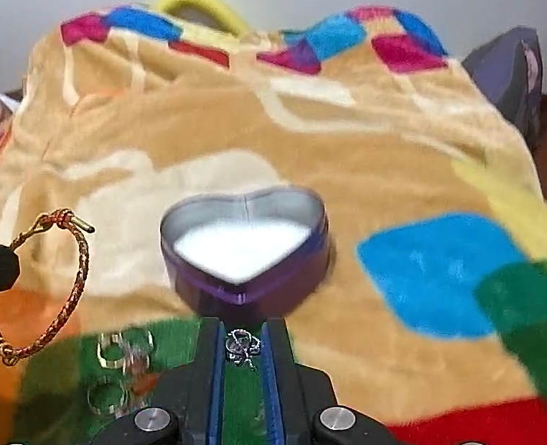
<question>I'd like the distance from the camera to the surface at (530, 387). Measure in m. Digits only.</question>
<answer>0.174</answer>
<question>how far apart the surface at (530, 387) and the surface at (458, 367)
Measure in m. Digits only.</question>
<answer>0.039</answer>
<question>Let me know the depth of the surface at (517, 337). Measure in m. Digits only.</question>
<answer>0.201</answer>
